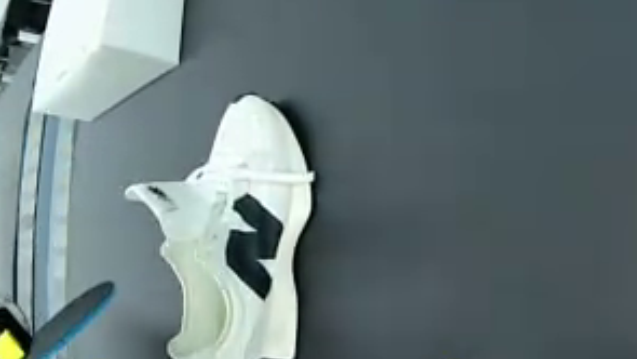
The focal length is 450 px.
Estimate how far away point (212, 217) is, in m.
0.419
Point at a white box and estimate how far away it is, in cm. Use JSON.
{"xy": [111, 37], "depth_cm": 59.1}
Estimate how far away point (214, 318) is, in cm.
43.2
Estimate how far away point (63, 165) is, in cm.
105.3
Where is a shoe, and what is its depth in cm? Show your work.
Position in the image: (236, 217)
Edges: (163, 257), (306, 217)
Apparent size = √((306 - 163)² + (257 - 217)²) = 148 px
Real size ≈ 14.7 cm
Distance from the camera = focal length × real size / apparent size = 450 × 14.7 / 148 = 44.7 cm
